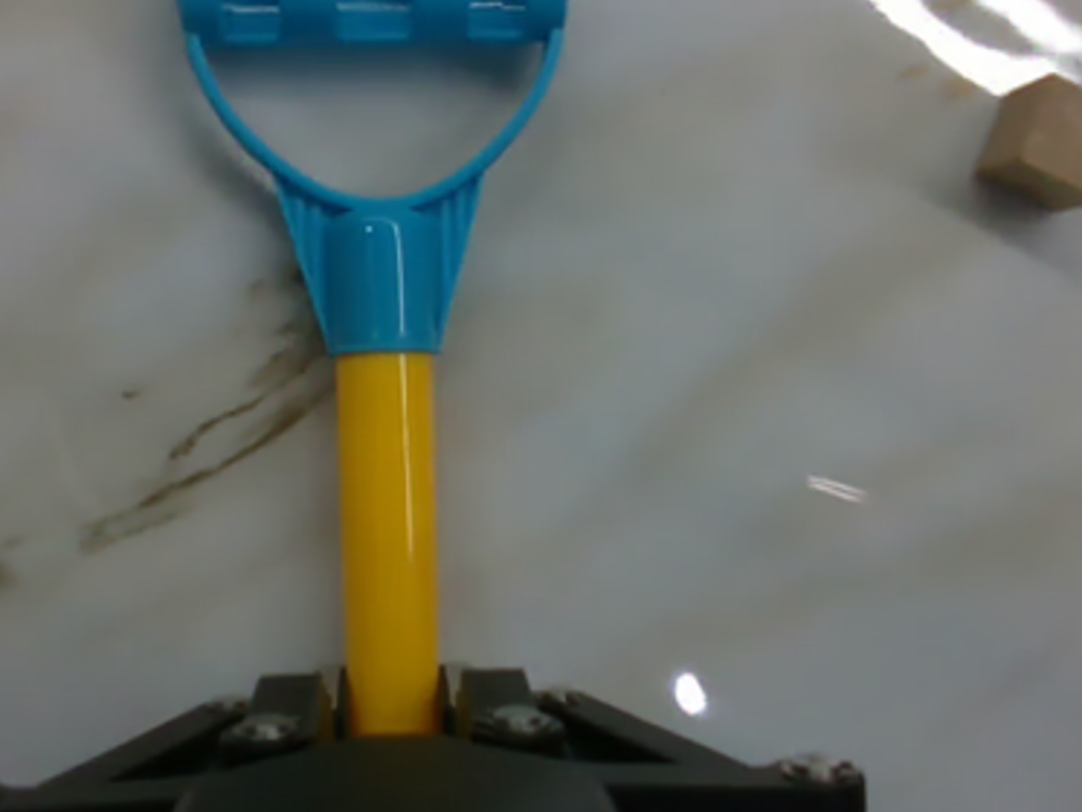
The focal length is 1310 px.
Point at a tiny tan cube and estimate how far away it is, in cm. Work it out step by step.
Location: (1060, 129)
Edges: (1031, 197), (1080, 89)
Size in pixels = sqrt((1080 - 1031)^2 + (197 - 89)^2) = 119 px
Physical size: about 2.3 cm
Depth = focal length * physical size / size in pixels = 1310 * 2.3 / 119 = 25.3 cm
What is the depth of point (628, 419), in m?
0.269
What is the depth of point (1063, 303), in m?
0.275
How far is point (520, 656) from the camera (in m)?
0.265
